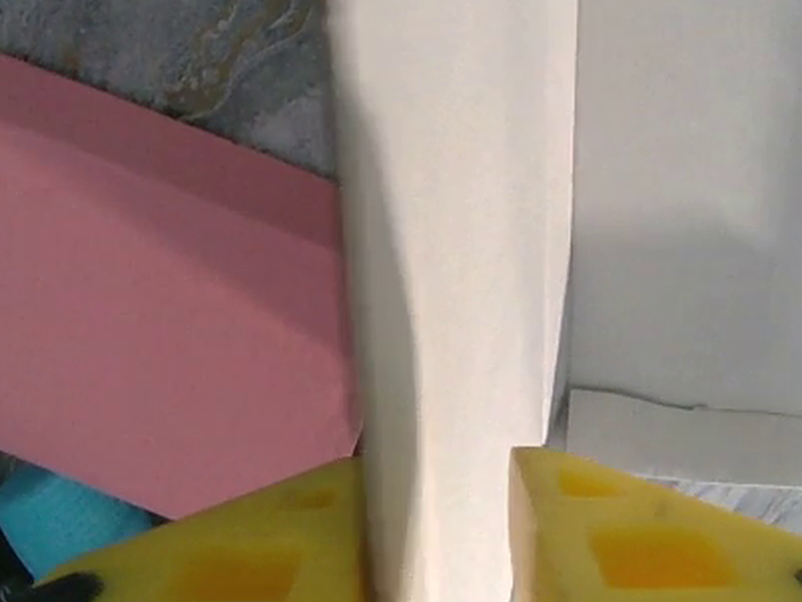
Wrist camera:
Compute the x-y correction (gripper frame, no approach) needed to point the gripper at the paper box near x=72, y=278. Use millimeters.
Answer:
left by 121mm, then down by 60mm
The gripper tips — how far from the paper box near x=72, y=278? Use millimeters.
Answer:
around 201mm
